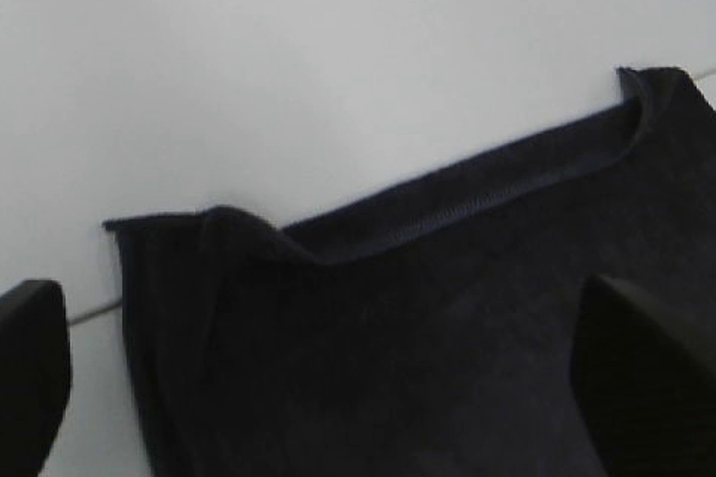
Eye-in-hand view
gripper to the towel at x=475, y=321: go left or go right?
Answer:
right
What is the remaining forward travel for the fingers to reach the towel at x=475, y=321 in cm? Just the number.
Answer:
17.2
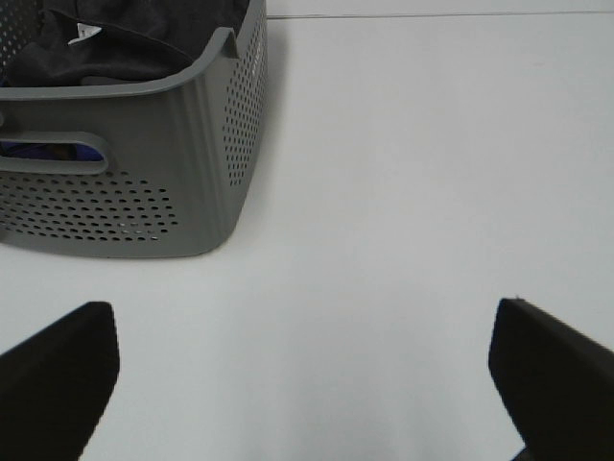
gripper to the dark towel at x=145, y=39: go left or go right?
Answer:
left
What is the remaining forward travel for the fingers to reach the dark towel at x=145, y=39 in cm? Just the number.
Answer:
36.8
